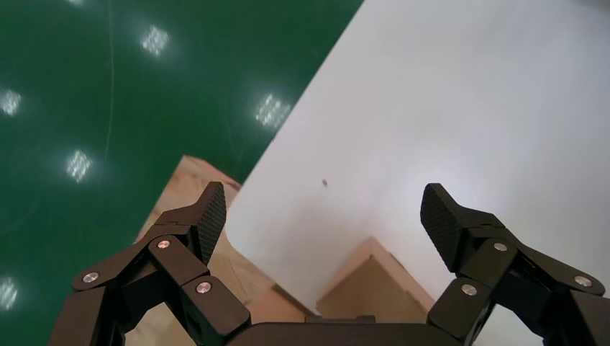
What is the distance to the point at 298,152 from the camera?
0.419m

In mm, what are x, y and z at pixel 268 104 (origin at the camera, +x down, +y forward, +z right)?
(-98, 429, -51)

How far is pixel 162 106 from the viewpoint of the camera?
451 millimetres

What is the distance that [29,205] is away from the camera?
1.545 feet

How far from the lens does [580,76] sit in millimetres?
376

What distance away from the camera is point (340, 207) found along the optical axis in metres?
0.408

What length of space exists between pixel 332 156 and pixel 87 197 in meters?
0.365

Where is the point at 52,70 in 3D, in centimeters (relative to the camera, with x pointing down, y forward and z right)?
(-16.5, 48.1, -39.2)

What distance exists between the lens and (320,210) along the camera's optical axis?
41.1 centimetres

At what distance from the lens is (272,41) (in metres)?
0.435

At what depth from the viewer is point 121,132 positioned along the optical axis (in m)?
0.457

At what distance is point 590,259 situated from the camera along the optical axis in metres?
0.362

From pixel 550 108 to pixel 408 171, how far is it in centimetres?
18.5

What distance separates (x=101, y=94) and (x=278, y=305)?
0.402 meters

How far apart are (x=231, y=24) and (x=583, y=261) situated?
0.541 m

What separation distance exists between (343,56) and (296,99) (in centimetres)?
8.6

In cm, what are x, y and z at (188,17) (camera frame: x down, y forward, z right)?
(-23.3, 45.5, -17.1)

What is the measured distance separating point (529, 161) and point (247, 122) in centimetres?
36.1
